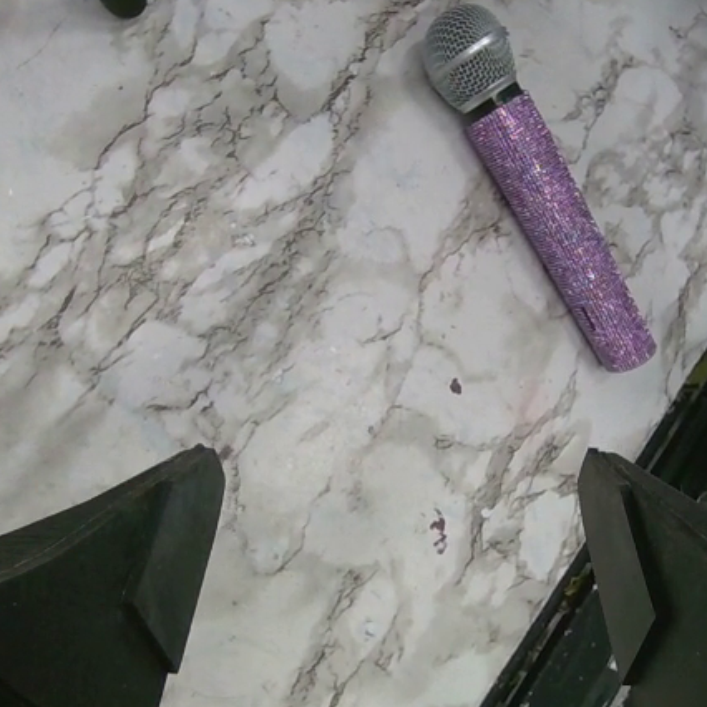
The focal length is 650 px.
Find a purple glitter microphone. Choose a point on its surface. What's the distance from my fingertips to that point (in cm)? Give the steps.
Where the fingertips would meet: at (399, 467), depth ≈ 14.9 cm
Purple glitter microphone: at (465, 52), depth ≈ 35.2 cm
Ahead = object depth - fingertip depth = 35.2 - 14.9 = 20.3 cm
Right of the fingertips ≈ 2.7 cm
Down from the fingertips ≈ -20.0 cm
Straight-line distance = √(ahead² + right² + down²) = √(20.3² + 2.7² + (-20.0)²) = 28.6 cm
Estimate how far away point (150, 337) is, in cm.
29.3
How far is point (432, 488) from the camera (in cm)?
36.5
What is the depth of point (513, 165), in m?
0.378
